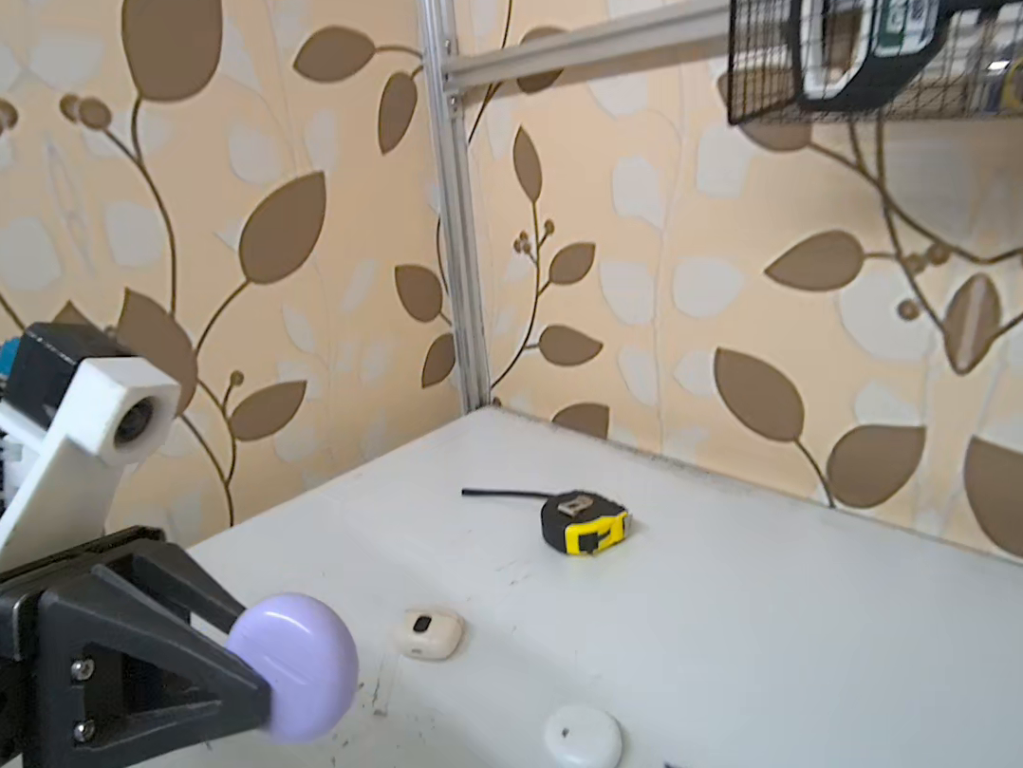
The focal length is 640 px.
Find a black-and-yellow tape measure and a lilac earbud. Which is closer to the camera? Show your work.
Black-and-yellow tape measure: at (583, 521), depth ≈ 59.0 cm
Lilac earbud: at (292, 640), depth ≈ 22.7 cm
Depths: 22.7 < 59.0
Closer to the camera: lilac earbud
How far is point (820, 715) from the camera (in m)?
0.416
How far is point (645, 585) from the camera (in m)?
0.554
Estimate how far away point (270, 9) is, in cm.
68.0
